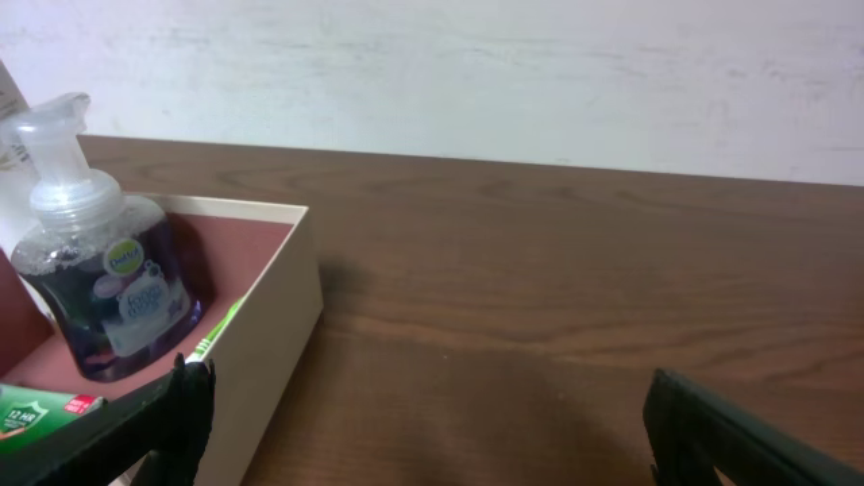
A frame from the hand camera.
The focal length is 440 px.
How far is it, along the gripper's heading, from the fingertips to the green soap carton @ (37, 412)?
99 millimeters
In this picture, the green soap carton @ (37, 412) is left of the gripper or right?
left
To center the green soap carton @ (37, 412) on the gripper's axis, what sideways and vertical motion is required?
left by 209 millimeters; down by 108 millimeters
